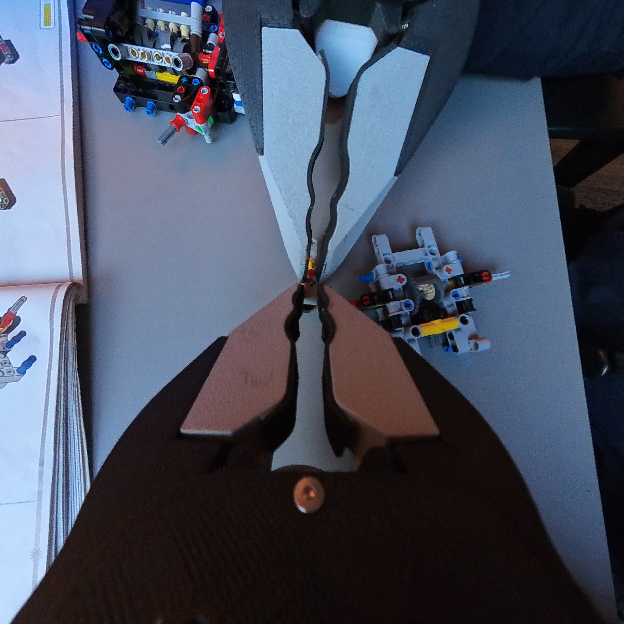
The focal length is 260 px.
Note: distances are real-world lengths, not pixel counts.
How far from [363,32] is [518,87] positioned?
0.214 meters

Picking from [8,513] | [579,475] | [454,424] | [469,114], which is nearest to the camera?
[454,424]

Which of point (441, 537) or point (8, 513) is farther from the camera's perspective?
point (8, 513)

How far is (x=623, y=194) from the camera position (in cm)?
106.1

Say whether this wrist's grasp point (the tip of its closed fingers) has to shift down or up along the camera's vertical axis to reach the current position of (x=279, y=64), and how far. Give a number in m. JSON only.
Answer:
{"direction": "up", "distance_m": 0.079}

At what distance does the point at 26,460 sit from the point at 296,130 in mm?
214

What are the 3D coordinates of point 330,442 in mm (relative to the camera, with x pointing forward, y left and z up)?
(156, -11, -78)

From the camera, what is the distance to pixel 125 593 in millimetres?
39

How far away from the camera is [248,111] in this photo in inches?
4.15

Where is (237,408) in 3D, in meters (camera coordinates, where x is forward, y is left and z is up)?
(0.070, 0.020, -0.026)

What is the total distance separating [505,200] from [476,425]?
0.211 m

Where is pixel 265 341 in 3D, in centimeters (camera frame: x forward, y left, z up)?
(9.3, 1.7, -1.1)

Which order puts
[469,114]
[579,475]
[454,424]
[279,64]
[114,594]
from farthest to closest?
1. [469,114]
2. [579,475]
3. [279,64]
4. [454,424]
5. [114,594]

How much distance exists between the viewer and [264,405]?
71 mm

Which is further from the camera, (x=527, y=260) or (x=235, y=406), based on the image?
(x=527, y=260)

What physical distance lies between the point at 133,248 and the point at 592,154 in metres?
0.525

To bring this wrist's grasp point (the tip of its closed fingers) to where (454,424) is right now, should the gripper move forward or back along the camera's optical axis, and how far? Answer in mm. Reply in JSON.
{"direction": "back", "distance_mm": 86}

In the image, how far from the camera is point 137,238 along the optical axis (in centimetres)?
17.9

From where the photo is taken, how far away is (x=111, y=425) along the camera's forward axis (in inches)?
6.13

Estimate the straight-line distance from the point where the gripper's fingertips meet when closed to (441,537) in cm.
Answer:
12.2

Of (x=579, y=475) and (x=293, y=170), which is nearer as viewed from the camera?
(x=293, y=170)

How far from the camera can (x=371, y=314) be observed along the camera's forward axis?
178 millimetres

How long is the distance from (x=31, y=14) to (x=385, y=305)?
349 mm

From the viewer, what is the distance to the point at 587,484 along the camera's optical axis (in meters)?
0.167

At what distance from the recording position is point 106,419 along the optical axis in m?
0.156

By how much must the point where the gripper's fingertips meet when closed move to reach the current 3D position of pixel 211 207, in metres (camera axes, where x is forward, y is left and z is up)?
(0.034, 0.071, 0.059)

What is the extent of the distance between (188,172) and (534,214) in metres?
0.264
